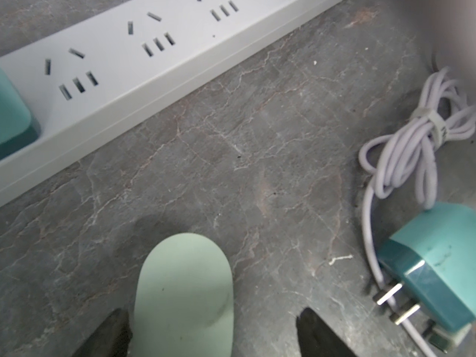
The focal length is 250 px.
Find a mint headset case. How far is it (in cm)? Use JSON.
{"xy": [182, 309], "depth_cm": 9.7}
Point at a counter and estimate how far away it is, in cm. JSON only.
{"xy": [243, 165], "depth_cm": 14.7}
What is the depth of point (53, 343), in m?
0.111
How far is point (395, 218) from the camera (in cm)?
15.4
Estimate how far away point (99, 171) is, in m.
0.134
